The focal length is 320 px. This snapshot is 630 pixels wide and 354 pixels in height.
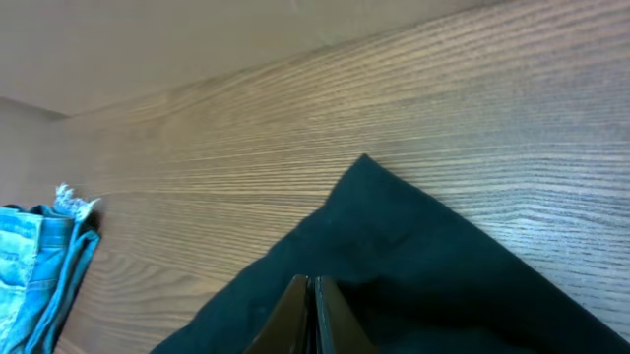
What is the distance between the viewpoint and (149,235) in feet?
1.337

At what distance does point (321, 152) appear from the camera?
0.301 meters

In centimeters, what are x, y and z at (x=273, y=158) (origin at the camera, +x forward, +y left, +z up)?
(33.1, 4.0, 1.7)

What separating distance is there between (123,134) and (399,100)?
0.472m

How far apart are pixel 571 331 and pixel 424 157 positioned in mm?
135

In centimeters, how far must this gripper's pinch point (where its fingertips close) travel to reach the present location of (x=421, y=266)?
14.3

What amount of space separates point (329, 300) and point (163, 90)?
51.2cm

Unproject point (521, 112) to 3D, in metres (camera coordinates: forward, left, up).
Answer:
(0.220, -0.145, 0.044)

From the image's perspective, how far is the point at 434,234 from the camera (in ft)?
0.720

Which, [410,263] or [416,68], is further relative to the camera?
[416,68]

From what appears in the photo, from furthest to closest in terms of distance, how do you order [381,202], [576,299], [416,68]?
1. [416,68]
2. [381,202]
3. [576,299]

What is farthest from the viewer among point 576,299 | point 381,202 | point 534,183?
point 381,202

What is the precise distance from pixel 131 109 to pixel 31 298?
12.29 inches

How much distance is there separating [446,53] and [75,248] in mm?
525

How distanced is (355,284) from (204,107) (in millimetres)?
313

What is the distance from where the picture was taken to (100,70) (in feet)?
1.503

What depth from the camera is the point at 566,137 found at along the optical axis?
20.1 cm

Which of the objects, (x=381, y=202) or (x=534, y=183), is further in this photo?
(x=381, y=202)

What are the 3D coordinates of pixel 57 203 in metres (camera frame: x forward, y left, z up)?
(0.516, 0.416, -0.045)

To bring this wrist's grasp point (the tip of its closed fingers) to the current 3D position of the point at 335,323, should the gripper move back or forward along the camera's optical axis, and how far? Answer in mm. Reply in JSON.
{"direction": "back", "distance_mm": 31}

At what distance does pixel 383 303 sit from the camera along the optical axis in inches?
8.89

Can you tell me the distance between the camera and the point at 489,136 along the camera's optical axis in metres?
0.226

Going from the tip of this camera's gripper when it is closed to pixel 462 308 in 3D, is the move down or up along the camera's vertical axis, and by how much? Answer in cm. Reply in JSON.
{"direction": "down", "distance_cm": 4.8}

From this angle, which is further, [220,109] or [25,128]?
[25,128]

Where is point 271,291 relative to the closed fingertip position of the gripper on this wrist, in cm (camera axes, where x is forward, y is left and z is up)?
(18.0, 3.5, -6.5)

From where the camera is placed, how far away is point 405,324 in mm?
216

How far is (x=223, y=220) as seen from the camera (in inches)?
13.50
